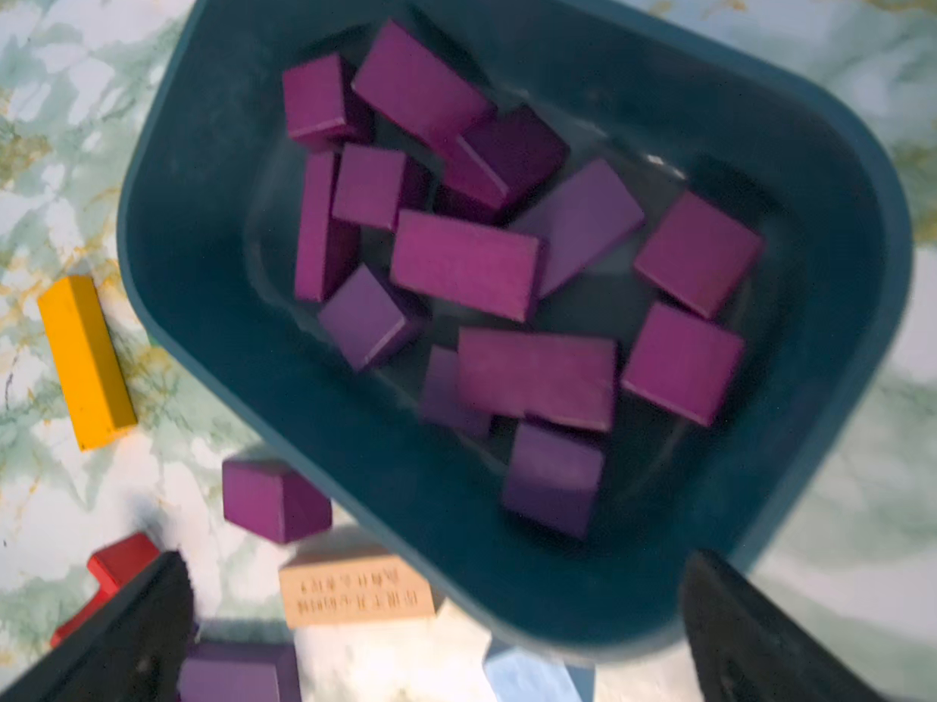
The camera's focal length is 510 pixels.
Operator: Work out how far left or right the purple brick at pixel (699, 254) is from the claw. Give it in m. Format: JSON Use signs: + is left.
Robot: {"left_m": -0.087}
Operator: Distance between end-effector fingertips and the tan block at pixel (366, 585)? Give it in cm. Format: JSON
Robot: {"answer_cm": 13.9}
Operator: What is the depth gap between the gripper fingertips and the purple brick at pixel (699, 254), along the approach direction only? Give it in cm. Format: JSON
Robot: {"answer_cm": 8.8}
